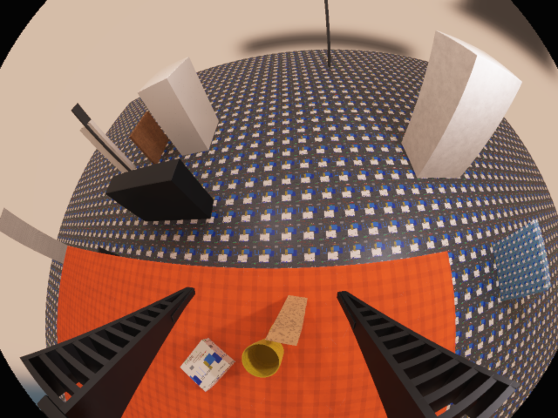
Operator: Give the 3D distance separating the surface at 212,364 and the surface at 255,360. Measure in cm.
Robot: 10.3
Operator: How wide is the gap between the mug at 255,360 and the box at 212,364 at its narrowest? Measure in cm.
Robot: 5.4
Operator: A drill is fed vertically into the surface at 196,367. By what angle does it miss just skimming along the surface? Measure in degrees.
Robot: 90
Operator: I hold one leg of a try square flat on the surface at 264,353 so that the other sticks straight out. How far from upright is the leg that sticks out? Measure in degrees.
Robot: 0
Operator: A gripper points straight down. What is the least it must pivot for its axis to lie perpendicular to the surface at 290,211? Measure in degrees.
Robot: 0
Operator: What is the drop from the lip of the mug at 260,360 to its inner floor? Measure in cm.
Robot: 7.9
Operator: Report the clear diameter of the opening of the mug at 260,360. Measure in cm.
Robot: 6.9
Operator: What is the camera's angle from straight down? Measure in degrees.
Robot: 29
